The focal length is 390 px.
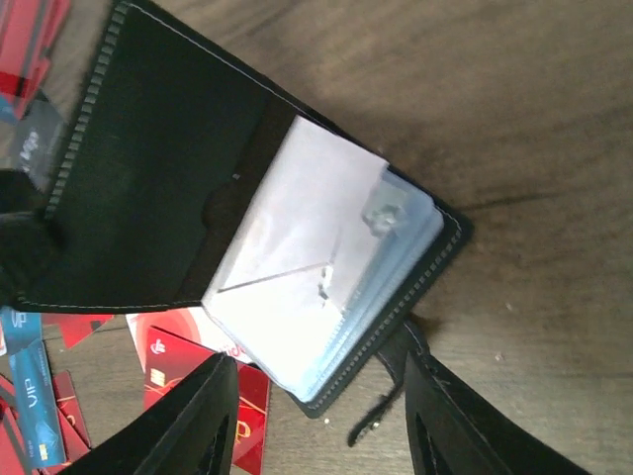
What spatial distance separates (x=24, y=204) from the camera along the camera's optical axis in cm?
14.4

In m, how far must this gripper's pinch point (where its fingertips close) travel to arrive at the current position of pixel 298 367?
0.063

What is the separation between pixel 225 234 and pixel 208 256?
0.041 feet

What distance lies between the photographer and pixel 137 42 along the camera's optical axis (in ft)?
0.365

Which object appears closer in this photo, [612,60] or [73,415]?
[612,60]

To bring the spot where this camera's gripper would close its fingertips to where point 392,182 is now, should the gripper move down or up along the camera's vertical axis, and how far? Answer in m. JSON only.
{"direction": "up", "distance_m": 0.053}

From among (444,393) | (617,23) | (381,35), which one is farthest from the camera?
(381,35)

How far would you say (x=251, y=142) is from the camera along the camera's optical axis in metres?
0.152

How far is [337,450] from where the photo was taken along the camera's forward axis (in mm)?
163

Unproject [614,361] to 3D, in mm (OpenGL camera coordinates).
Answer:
(91, -38, -116)

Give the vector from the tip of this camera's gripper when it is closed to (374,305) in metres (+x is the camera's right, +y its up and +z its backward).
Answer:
(0.020, 0.009, -0.047)

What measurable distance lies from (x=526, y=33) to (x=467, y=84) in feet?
0.074

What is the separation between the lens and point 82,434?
25.8 cm

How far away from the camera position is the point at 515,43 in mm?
125

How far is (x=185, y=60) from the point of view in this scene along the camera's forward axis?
122 millimetres

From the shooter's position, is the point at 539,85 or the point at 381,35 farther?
the point at 381,35

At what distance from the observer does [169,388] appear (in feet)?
0.695

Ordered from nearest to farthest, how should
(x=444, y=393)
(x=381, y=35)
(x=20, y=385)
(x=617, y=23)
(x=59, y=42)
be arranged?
(x=444, y=393) < (x=617, y=23) < (x=381, y=35) < (x=59, y=42) < (x=20, y=385)

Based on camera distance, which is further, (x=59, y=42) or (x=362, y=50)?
(x=59, y=42)

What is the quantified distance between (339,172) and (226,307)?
7.9 cm

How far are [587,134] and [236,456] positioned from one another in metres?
0.200

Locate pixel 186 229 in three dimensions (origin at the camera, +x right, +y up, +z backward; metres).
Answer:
(-0.051, 0.003, -0.154)

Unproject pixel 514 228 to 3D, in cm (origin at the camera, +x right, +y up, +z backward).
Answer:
(6.7, 0.3, -12.8)

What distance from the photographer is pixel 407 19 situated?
0.467 feet

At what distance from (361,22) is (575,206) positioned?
10.3cm

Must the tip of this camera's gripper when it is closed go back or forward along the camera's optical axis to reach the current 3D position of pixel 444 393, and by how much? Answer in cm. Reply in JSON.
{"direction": "back", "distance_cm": 2.2}

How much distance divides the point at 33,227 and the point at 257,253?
76mm
